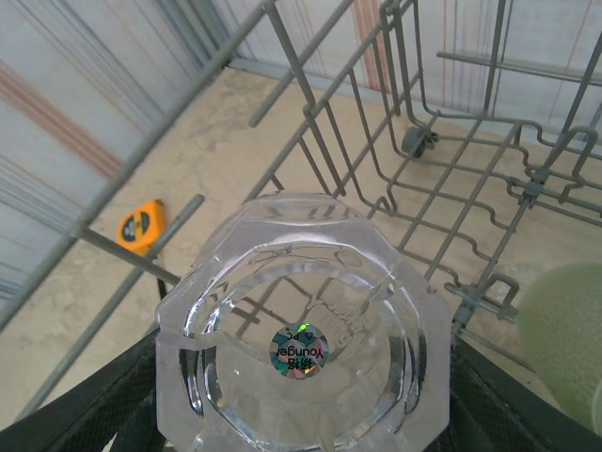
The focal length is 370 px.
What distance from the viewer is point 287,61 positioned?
0.535 meters

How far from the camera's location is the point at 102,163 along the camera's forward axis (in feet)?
1.805

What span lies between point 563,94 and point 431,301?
1.123 feet

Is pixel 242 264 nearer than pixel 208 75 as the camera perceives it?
Yes

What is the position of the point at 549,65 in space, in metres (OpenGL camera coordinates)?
(0.213, 0.134, -0.311)

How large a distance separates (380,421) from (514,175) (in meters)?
0.325

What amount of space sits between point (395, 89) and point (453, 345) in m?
0.258

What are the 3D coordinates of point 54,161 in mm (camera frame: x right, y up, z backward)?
(-333, 84, -499)

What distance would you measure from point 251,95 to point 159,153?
156 millimetres

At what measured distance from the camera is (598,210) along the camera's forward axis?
280mm

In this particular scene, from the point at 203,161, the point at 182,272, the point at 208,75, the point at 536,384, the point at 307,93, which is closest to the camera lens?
the point at 208,75

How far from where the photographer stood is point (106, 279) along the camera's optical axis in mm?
448

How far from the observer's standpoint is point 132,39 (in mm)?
509

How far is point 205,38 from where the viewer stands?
57.1 centimetres

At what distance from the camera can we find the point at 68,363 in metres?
0.155

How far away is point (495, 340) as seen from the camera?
272 mm

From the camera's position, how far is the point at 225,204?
442 mm

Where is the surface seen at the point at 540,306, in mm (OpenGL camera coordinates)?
(126, -43, -191)

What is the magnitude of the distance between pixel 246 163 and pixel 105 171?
0.813 ft

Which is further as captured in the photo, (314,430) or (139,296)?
(139,296)

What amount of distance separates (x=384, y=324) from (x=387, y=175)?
32.4 centimetres

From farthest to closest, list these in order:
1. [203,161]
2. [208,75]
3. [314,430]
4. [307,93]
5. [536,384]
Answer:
1. [203,161]
2. [536,384]
3. [307,93]
4. [208,75]
5. [314,430]

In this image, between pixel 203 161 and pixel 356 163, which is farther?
pixel 203 161
